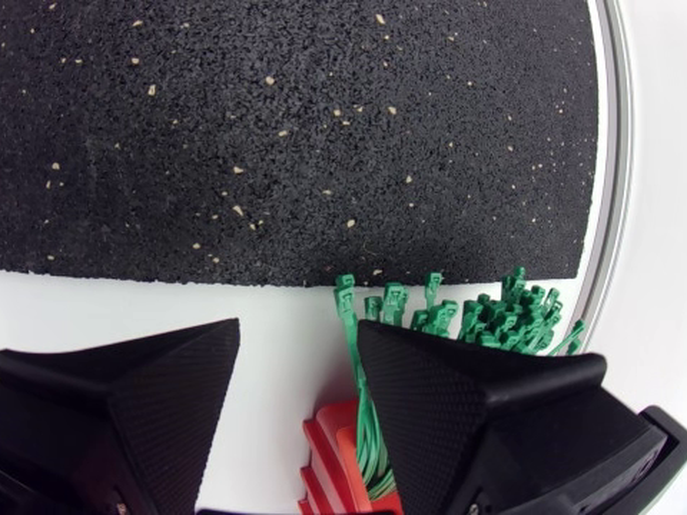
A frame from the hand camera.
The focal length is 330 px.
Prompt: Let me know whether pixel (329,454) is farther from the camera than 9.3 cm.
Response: yep

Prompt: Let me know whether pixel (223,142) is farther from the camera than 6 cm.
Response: yep

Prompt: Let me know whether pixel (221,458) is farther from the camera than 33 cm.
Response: nope

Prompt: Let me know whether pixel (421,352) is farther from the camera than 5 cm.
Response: yep

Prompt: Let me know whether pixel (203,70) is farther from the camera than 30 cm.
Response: nope

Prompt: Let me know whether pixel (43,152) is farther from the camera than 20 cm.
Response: nope

